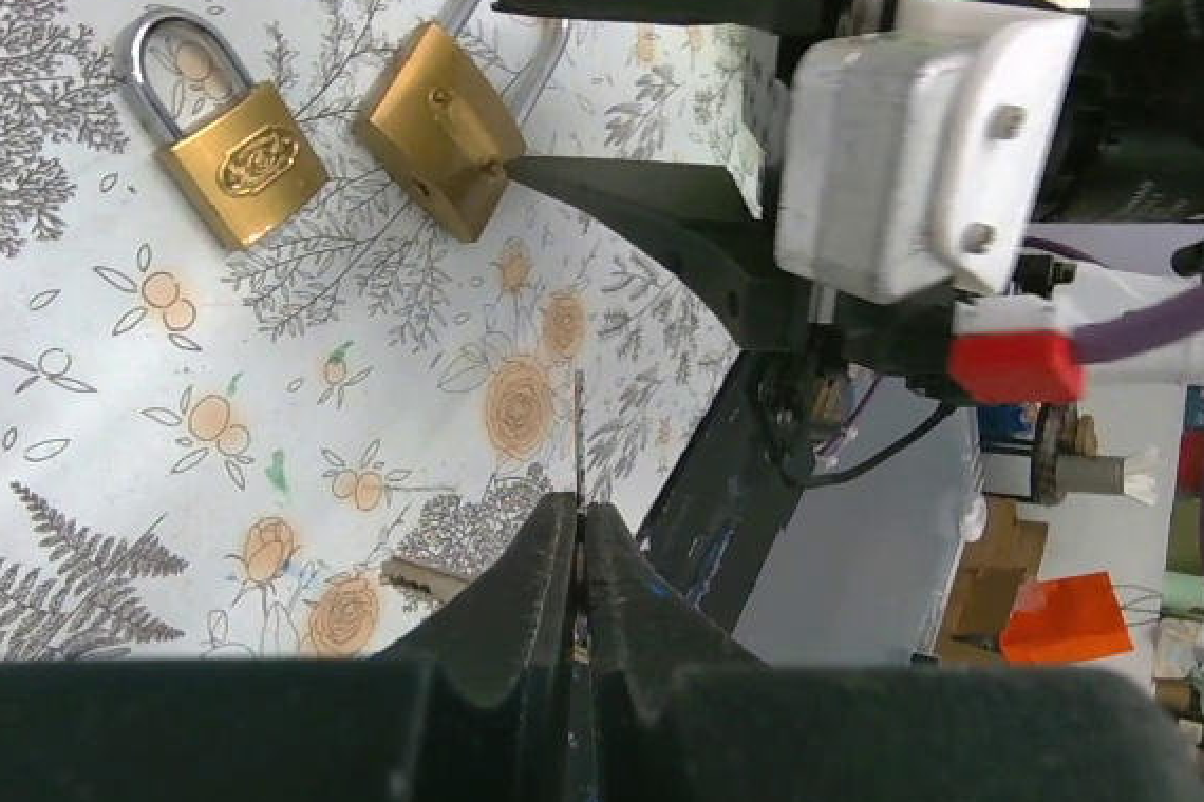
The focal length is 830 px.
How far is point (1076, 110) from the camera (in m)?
0.21
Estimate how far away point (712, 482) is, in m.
0.47
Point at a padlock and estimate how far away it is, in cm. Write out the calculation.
Pixel: (246, 165)
Opposite edges: (159, 159), (261, 83)
Size in pixels = sqrt((261 - 159)^2 + (159 - 83)^2) = 127 px
Physical size: about 3.4 cm
Depth = focal length * physical size / size in pixels = 830 * 3.4 / 127 = 22.2 cm
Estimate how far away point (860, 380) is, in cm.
64.1
